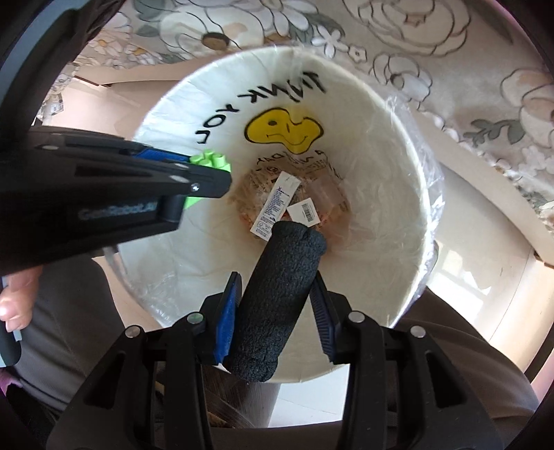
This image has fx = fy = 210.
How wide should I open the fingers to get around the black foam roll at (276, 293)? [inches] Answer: Roughly 1.1 in.
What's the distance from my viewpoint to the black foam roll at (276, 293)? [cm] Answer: Roughly 9.3 cm.
